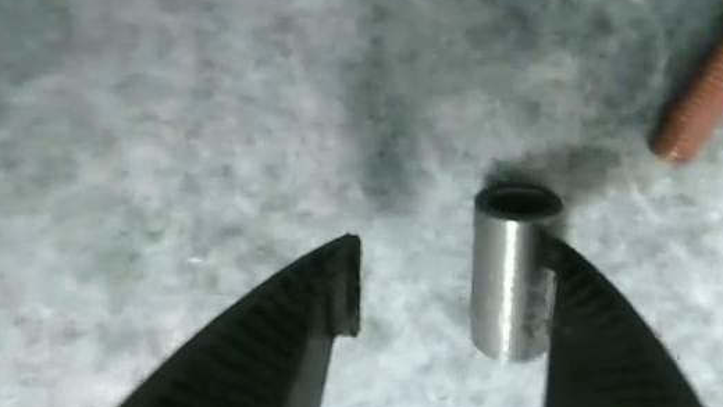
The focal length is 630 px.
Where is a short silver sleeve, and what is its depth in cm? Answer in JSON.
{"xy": [513, 275], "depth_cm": 12.0}
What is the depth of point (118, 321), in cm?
13.6
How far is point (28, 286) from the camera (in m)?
0.131
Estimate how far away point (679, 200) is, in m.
0.138
